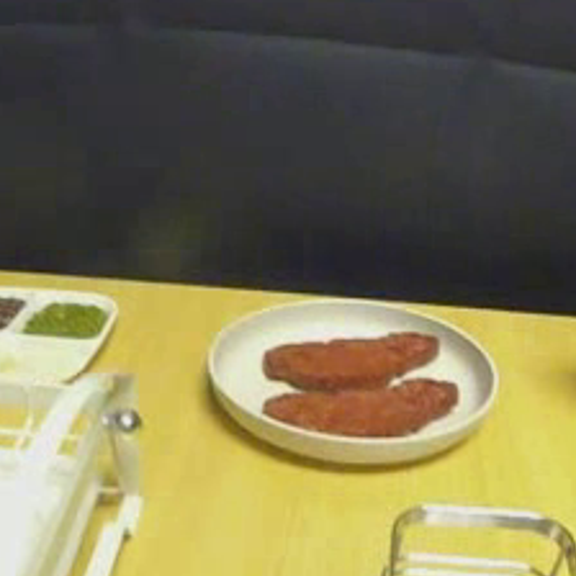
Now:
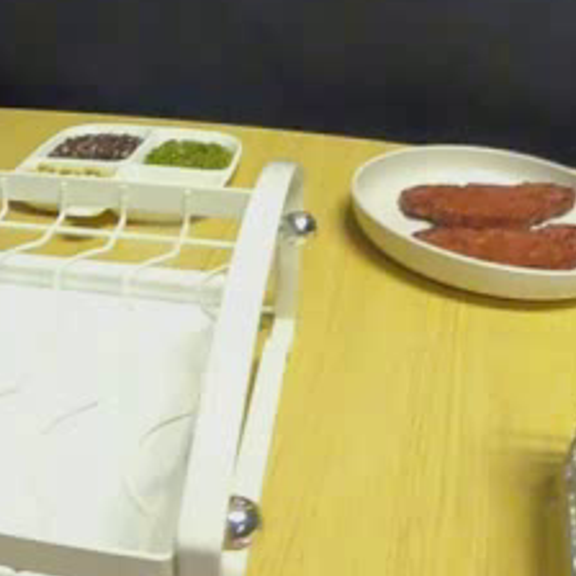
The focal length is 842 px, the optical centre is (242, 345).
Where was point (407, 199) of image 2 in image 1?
[269, 361]
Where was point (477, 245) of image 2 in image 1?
[326, 411]
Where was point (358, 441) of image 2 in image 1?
out of view
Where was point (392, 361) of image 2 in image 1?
[229, 532]
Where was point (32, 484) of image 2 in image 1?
out of view
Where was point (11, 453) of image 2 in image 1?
out of view
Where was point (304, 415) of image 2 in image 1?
out of view
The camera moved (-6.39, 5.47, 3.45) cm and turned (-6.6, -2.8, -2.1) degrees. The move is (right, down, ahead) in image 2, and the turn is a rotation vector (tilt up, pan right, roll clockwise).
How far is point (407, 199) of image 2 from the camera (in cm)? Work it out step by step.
Match in image 1: (269, 361)
Lens distortion: too large to triangulate
Estimated depth ≈ 55.4 cm
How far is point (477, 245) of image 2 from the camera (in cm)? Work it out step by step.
Match in image 1: (326, 411)
Lens distortion: too large to triangulate
Estimated depth ≈ 49.4 cm
